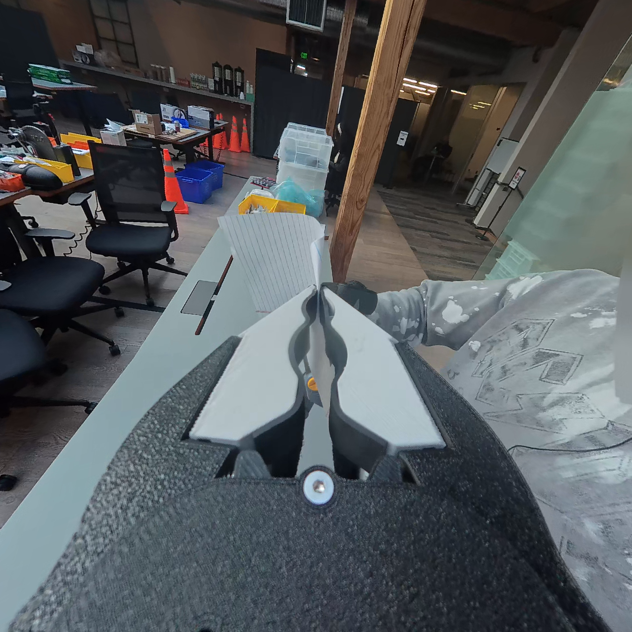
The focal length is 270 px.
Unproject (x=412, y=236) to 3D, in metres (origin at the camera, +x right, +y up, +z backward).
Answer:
(1.605, 1.316, -4.389)

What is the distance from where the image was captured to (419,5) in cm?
135.3

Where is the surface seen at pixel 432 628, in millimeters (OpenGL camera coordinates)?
(16, -43, -37)

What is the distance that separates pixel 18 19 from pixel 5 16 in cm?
20.2

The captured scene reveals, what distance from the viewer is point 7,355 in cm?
109.3

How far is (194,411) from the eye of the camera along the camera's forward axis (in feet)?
0.23

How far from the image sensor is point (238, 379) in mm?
80

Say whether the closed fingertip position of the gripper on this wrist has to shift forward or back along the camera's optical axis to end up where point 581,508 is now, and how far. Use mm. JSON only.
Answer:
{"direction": "forward", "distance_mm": 125}

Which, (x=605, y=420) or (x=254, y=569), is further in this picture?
(x=605, y=420)

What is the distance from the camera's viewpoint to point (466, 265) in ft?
12.70

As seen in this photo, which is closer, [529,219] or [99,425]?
[99,425]

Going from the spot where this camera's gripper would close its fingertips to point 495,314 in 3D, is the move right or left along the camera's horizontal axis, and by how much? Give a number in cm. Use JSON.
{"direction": "right", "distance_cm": 28.0}

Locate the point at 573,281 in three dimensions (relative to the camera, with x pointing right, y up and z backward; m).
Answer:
(0.342, 0.046, -0.352)

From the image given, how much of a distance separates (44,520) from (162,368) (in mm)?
417

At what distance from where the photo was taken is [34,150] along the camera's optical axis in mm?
1857

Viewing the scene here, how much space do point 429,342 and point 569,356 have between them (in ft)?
0.71

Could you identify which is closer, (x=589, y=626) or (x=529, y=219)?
(x=589, y=626)

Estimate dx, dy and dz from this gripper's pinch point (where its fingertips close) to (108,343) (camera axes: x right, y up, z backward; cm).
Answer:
(-140.2, -20.0, -163.5)

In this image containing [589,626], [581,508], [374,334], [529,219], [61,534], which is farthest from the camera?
[529,219]

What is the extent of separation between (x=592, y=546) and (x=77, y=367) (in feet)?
7.22

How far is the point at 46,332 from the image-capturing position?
1592 mm

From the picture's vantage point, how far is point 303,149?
1848 mm

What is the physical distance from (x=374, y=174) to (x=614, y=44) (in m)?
4.83

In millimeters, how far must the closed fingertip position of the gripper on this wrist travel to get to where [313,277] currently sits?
11

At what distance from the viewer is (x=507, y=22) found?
4617 millimetres

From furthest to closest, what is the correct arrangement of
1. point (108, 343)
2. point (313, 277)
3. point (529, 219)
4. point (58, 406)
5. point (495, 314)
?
point (529, 219), point (108, 343), point (58, 406), point (495, 314), point (313, 277)

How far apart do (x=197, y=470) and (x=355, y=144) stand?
2136 millimetres
